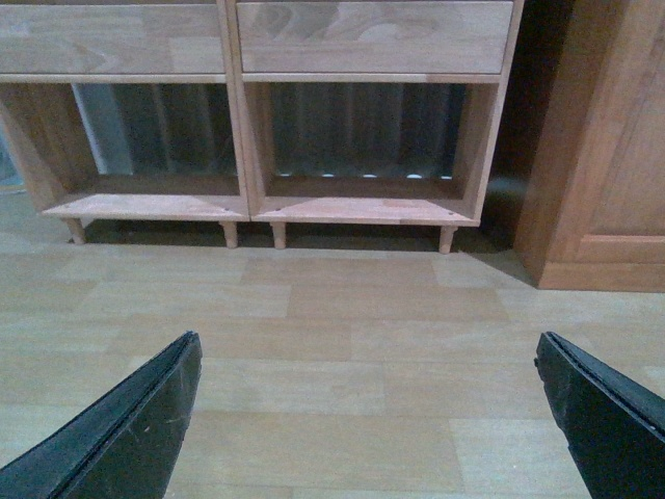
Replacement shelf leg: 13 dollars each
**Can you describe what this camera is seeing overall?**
The view shows a room with a pale wood-look surface underfoot and wooden furniture along the back. There are open shelf units on short legs with closed panels above, and a browner wooden piece stands on the right. Two dark gripper fingers come in from the lower left and lower right.

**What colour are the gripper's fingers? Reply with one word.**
Black

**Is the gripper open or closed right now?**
It is open.

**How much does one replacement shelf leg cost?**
13 dollars

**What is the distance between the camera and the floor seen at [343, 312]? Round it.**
94 centimeters

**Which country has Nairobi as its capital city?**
Nairobi is the capital of Kenya.

